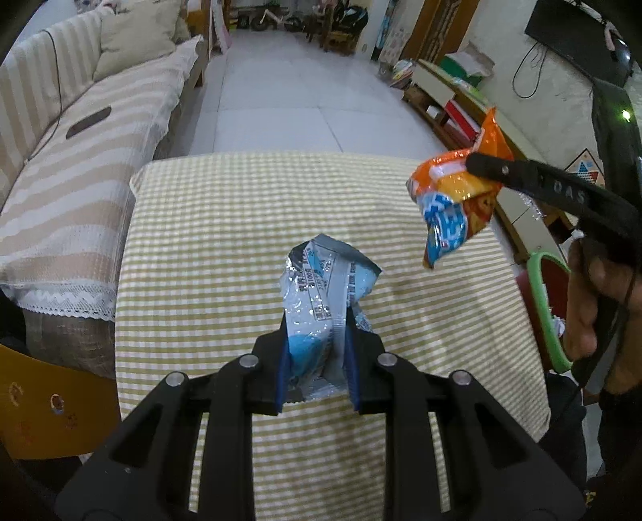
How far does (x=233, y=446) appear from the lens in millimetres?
41

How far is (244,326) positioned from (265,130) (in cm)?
111.1

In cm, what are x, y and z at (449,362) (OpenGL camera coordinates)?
(14.1, -12.1, -22.4)

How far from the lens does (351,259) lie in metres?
0.117

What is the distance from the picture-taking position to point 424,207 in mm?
160

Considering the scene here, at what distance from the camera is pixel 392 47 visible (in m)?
1.937

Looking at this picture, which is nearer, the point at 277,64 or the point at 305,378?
the point at 305,378

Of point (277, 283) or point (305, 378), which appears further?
point (277, 283)

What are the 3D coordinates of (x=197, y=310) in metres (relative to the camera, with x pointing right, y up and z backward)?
(-0.113, -0.054, -0.202)

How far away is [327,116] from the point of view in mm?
1247

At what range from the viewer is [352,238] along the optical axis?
279 mm

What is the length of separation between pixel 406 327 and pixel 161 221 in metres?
0.292

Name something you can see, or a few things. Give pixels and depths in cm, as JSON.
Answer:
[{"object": "orange snack bag", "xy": [454, 200], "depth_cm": 14.8}, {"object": "checked tablecloth", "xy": [225, 241], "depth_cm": 24.4}]

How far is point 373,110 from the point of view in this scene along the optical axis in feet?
4.662

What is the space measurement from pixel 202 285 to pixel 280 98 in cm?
145.2

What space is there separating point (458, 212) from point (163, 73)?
1019 millimetres

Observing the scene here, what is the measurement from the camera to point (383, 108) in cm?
148.3

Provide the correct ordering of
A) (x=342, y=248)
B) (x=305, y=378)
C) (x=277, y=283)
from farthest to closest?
(x=277, y=283) → (x=342, y=248) → (x=305, y=378)
